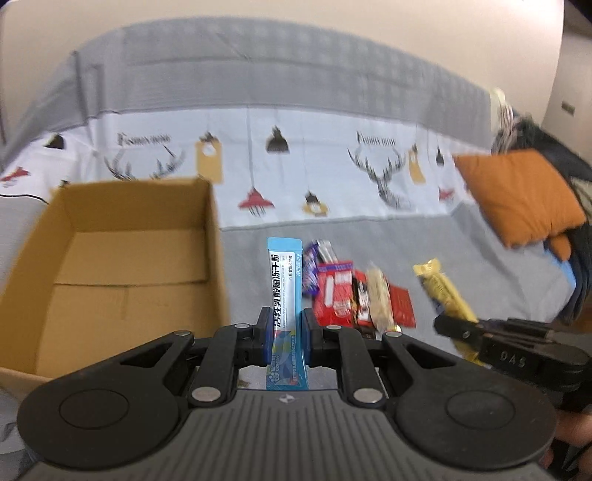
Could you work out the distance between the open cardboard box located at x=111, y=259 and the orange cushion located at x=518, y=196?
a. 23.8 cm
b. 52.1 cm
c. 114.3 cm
c.

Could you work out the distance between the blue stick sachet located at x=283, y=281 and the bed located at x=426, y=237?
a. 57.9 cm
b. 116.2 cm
a.

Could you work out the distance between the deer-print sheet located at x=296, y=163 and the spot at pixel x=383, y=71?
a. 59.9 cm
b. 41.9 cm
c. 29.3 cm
b.

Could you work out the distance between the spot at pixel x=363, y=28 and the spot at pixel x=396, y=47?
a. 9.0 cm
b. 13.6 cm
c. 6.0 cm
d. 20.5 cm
b.

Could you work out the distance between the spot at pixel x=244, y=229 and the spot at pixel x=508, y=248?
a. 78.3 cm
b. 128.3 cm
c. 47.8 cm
a.

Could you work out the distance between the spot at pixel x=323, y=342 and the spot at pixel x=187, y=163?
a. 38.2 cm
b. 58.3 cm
b.

